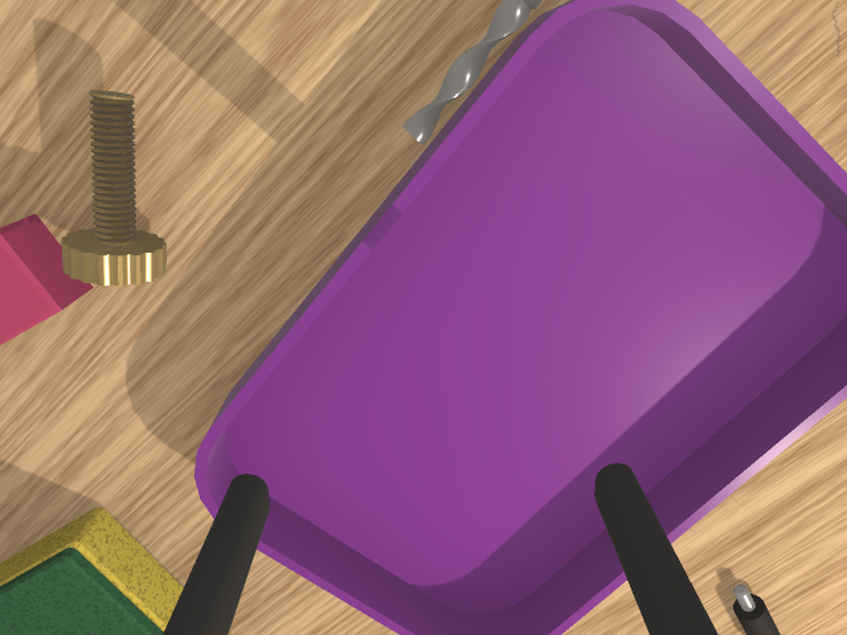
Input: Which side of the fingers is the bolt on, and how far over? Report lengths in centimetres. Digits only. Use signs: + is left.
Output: 9.1
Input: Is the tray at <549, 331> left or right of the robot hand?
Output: right
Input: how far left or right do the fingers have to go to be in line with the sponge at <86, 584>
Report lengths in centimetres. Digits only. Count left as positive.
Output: 12.0
